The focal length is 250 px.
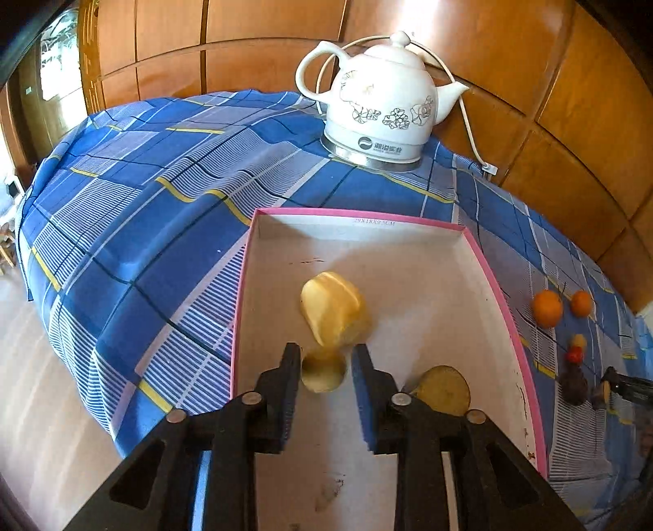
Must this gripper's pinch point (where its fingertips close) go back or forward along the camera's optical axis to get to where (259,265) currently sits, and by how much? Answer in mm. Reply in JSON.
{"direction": "forward", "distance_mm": 41}

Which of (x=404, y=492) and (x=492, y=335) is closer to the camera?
(x=404, y=492)

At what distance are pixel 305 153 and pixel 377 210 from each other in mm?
130

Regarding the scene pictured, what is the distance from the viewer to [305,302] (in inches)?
6.18

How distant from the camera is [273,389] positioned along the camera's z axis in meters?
0.083

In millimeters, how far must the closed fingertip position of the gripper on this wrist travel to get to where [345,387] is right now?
29

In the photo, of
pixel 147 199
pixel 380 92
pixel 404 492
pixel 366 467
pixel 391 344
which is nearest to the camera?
pixel 404 492

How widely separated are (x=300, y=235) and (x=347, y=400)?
0.416 feet

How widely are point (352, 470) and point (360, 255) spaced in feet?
0.507

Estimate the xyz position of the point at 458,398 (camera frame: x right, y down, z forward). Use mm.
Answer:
(73, 62, 113)

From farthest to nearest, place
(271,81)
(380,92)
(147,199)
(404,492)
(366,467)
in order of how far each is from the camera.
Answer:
(271,81) > (380,92) > (147,199) > (366,467) > (404,492)

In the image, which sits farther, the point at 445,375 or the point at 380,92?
the point at 380,92

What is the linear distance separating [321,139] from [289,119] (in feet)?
0.247

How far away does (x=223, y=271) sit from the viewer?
177 millimetres

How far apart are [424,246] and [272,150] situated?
0.696ft

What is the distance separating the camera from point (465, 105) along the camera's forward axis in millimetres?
319

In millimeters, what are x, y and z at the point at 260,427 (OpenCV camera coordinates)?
(-20, 44, 67)

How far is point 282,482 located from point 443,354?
133mm

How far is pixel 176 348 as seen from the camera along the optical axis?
0.449 feet

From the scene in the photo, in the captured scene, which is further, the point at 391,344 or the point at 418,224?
the point at 418,224

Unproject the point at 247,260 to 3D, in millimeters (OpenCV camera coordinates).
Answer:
(-47, -15, 150)

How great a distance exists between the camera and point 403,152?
28.1cm

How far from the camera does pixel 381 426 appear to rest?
0.224 ft

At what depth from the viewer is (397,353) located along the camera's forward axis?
0.510 ft

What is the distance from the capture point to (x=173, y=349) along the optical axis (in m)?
0.136

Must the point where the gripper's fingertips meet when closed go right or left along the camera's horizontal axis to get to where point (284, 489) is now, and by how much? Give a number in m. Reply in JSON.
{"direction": "left", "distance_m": 0.021}

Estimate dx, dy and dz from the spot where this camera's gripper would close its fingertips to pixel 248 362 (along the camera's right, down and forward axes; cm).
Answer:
(-4.1, 0.7, -0.3)
